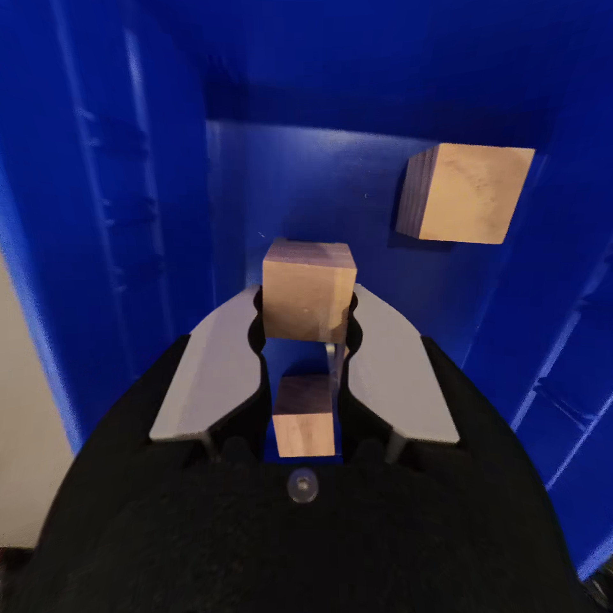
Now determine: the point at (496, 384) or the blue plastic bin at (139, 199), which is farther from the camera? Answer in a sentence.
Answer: The point at (496, 384) is farther.
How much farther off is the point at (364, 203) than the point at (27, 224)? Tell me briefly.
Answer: 86 millimetres farther.
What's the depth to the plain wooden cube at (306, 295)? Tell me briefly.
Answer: Roughly 110 millimetres.
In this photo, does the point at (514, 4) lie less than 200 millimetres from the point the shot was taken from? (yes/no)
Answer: Yes.
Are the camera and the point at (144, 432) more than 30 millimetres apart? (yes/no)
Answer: Yes.
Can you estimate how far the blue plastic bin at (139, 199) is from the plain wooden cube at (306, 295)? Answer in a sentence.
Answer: It comes to 75 millimetres.
